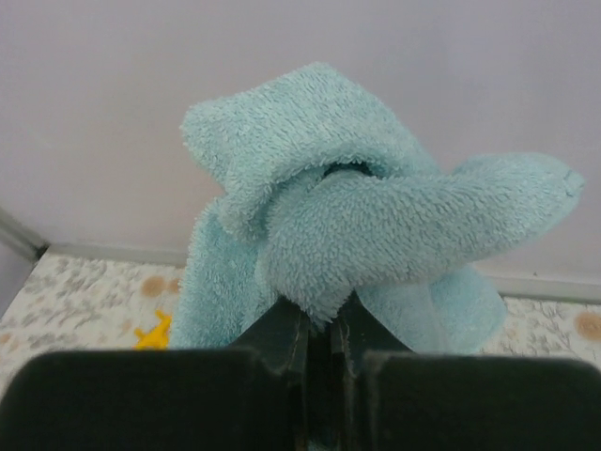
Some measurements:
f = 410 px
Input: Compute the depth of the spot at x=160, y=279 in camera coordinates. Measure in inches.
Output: 25.4 inches
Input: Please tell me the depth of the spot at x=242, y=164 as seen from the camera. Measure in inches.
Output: 4.3 inches
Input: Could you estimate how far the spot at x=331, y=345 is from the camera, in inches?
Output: 3.3 inches
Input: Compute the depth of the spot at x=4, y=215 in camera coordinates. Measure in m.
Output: 0.683 metres
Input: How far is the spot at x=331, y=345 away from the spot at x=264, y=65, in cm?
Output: 30.6 centimetres
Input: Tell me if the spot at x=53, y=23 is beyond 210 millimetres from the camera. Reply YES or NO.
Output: YES
